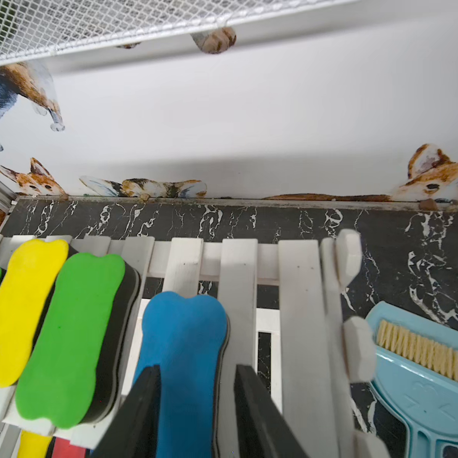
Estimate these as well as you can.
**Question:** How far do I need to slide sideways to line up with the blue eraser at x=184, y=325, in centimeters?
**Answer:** left: 0.6

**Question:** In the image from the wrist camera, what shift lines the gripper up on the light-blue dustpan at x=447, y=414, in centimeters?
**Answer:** right: 27.2; down: 20.4

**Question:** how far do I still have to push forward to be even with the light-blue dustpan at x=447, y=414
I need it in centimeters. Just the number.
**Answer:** 10.8

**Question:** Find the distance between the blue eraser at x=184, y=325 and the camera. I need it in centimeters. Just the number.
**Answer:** 10.9

